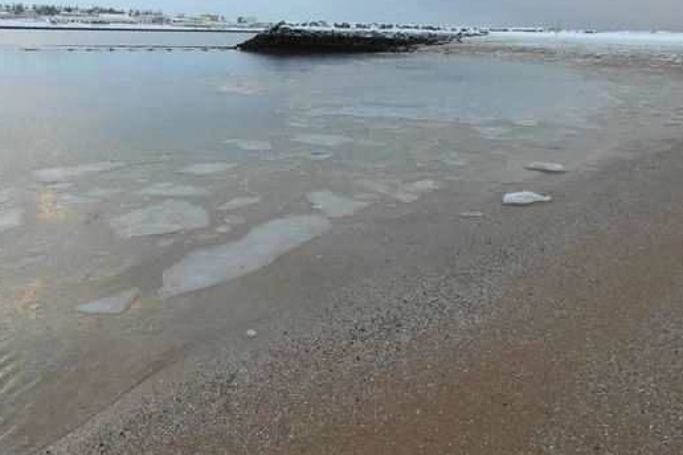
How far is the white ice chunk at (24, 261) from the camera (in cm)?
326.2
